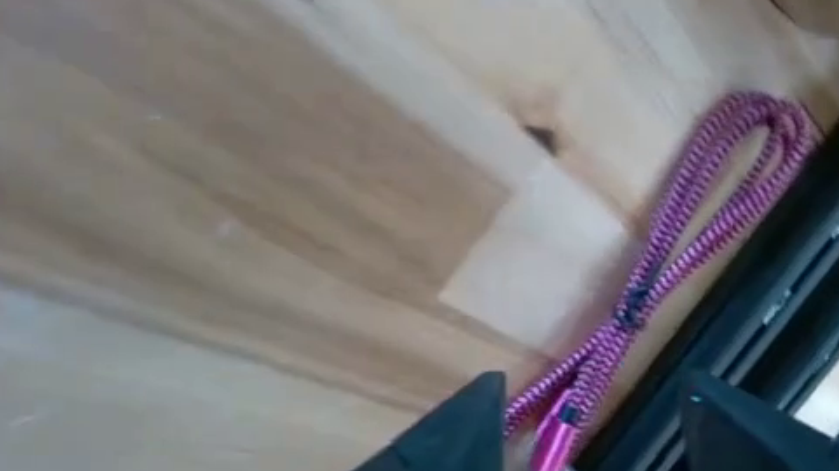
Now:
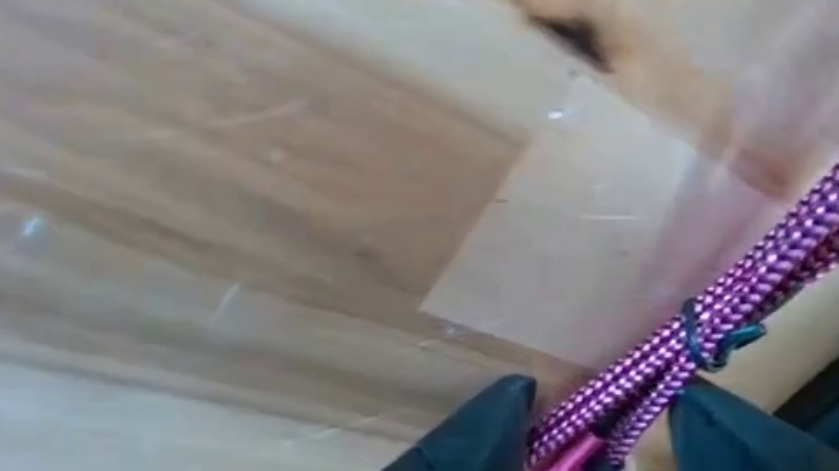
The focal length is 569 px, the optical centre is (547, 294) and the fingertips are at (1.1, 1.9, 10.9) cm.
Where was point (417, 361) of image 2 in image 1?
[430, 339]
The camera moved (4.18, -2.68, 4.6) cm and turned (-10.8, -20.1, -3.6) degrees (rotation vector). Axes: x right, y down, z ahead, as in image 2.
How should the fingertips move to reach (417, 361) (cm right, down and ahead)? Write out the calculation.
Same point in image 1: (430, 339)
Lens distortion: small
With the camera's turn undone = (430, 339) rotated by (10.8, 20.1, 3.6) degrees = (633, 229)
Shift in x = 633 − 417 = 216 px
Pixels from centre = 633 − 547 = 86 px
Depth = (focal length × move right − pixels from centre × move ahead) ÷ shift = (569 × 4.18 − 86 × 4.6) ÷ 216 = (2378.42 − 395.6) ÷ 216 = 1982.82 ÷ 216 = 9.2 cm
Right of the camera = (x − centre x) × depth ÷ focal length = (417 − 547) × 9.2 ÷ 569 = -2.1 cm
Down from the camera = (y − centre y) × depth ÷ focal length = (361 − 294) × 9.2 ÷ 569 = 1.1 cm
From the fingertips = (right, down, depth) − fingertips = (-2.1, 1.1, 9.2) − (1.1, 1.9, 10.9) = (-3.2, -0.8, -1.7) cm
Would closing now pinch that exact spot? maybe
